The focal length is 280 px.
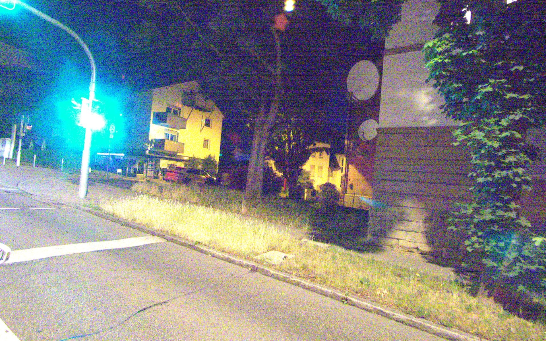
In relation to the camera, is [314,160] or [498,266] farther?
[314,160]

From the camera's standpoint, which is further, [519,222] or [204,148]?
[204,148]

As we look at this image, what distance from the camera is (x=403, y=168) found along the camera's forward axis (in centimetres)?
697

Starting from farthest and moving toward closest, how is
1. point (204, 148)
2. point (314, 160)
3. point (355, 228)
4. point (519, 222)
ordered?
1. point (314, 160)
2. point (204, 148)
3. point (355, 228)
4. point (519, 222)

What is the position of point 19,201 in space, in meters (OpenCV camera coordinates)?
(-7.21, 0.62, 7.94)

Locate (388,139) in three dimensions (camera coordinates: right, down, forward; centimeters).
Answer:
(294, -96, 720)

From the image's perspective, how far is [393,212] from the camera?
6.99m

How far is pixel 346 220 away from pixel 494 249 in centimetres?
717

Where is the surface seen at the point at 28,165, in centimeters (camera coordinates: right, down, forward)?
(-1891, -96, 2155)

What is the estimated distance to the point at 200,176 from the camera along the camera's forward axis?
22825 millimetres

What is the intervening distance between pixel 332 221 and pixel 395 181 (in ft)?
11.6

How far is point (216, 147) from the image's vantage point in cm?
3775

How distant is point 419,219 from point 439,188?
0.85 m

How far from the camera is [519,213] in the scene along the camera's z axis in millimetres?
3852

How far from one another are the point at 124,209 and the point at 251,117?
15.9 metres

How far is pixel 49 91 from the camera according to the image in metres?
23.7

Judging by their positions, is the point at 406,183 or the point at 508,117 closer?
the point at 508,117

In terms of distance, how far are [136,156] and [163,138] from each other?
3.48 m

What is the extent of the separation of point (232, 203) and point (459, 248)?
724 centimetres

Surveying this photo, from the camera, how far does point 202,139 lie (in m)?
35.5

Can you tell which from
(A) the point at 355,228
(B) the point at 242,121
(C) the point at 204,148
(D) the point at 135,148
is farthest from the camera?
(C) the point at 204,148

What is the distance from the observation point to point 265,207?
36.1ft

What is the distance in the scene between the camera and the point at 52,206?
7.73 m
